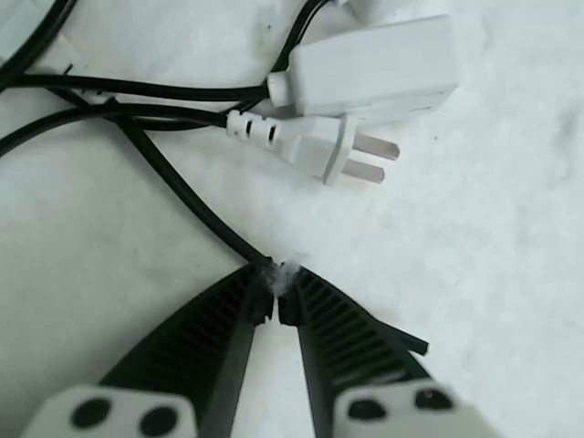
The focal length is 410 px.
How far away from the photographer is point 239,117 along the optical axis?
13.4cm

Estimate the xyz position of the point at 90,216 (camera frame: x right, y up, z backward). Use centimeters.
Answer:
(-6.8, 0.1, -13.5)

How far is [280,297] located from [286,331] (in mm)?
16

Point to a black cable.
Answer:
(183,195)

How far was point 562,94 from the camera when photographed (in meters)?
0.153

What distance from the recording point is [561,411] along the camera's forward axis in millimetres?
140

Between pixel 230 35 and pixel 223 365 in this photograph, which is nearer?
pixel 223 365

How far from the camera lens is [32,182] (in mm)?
135

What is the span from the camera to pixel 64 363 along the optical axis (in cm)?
13.0

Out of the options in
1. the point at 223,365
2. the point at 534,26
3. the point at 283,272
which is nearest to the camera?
the point at 223,365

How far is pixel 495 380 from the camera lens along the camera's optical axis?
0.140m

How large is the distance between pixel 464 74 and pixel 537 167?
0.043 m

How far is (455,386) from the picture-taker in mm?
138

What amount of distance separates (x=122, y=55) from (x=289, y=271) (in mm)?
93

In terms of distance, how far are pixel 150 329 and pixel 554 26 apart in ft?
0.598

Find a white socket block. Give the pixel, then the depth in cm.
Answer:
(374, 68), 12.8 cm

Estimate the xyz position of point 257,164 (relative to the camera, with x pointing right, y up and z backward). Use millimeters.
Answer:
(-15, 19, -141)

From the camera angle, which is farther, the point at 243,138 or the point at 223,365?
the point at 243,138

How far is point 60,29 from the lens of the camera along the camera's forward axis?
5.42 inches
